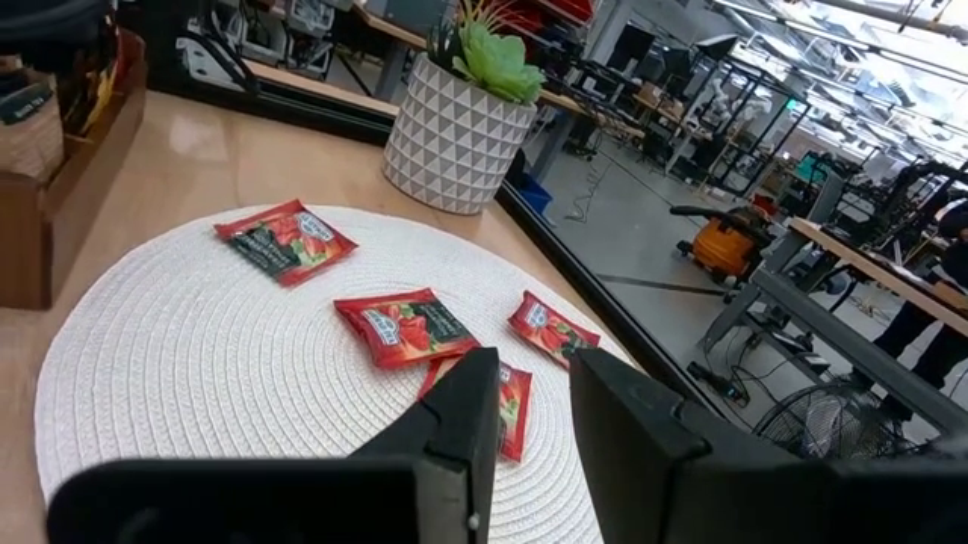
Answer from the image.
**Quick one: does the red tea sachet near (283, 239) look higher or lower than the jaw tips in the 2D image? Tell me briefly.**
The red tea sachet near (283, 239) is higher in the 2D image.

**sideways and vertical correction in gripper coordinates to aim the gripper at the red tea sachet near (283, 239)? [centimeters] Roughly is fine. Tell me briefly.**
Move 15 centimeters left and 4 centimeters down.

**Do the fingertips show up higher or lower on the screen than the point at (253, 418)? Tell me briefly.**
In the picture, the fingertips appear higher than the point at (253, 418).

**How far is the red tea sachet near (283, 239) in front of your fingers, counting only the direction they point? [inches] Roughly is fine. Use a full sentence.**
Ignoring sideways offset, the red tea sachet near (283, 239) is ahead of the fingertips along the tool axis by 9 inches.

